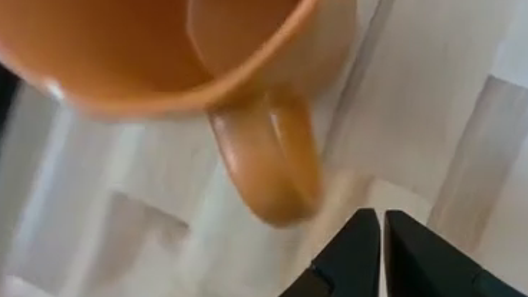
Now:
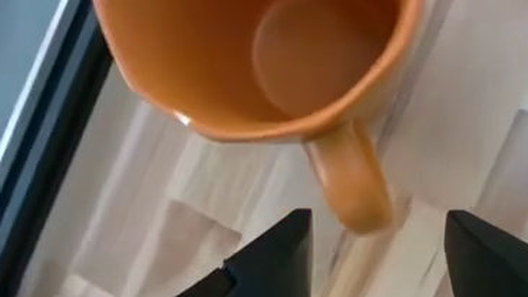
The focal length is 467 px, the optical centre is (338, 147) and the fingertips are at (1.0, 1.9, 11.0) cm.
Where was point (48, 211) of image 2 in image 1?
out of view
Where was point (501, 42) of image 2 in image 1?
[466, 1]
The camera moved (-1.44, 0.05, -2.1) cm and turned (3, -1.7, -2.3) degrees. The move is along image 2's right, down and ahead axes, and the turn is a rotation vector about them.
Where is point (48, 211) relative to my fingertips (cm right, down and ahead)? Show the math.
Same point in image 1: out of view, so can't triangulate
Depth ≈ 24.7 cm
Right of the camera ≈ -15.5 cm
Down from the camera ≈ 3.4 cm
Offset = (right, down, depth) - fingertips = (-15.5, 3.4, 24.7) - (1.0, 1.9, 11.0) = (-16.5, 1.5, 13.7) cm
Between the fingers? no
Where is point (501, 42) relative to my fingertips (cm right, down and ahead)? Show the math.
Same point in image 1: (466, 1)
Lens distortion: small
With the camera's turn undone = (466, 1) rotated by (-3, 1.7, 2.3) degrees = (484, 32)
Shift in x = 484 - 501 = -17 px
Pixels from centre = 484 - 338 = 146 px
Depth = (focal length · move right - pixels from centre · move ahead) / shift = (467 · (-1.44) - 146 · (-2.1)) / (-17) = (-672.48 - (-306.6)) / (-17) = -365.88 / (-17) = 21.5 cm
Right of the camera = (x - centre x) · depth / focal length = (501 - 338) · 21.5 / 467 = 7.5 cm
Down from the camera = (y - centre y) · depth / focal length = (42 - 147) · 21.5 / 467 = -4.8 cm
Offset = (right, down, depth) - fingertips = (7.5, -4.8, 21.5) - (1.0, 1.9, 11.0) = (6.5, -6.7, 10.5) cm
Between the fingers? no
